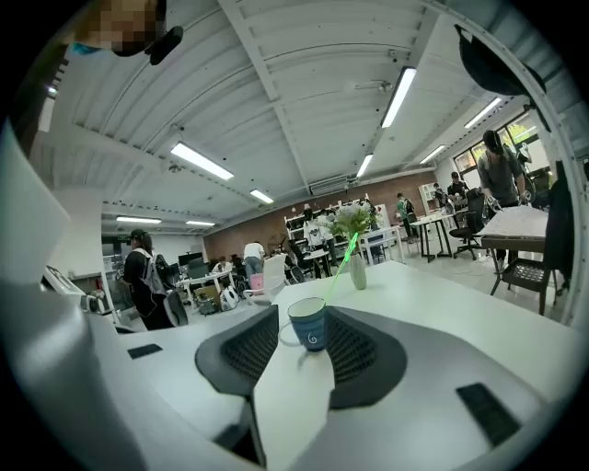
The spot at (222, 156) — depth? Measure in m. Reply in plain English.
The depth of the spot at (222, 156) is 2.794 metres.
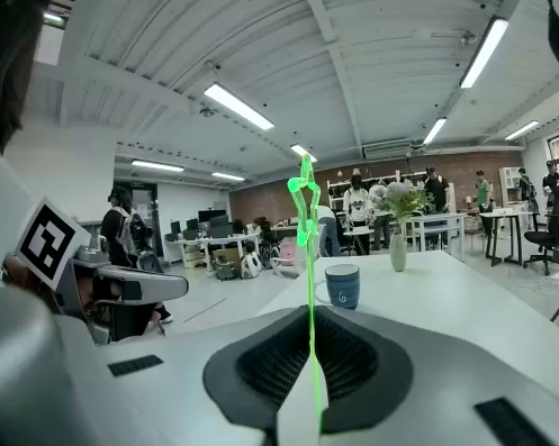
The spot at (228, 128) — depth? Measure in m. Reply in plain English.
The depth of the spot at (228, 128) is 3.841 metres.
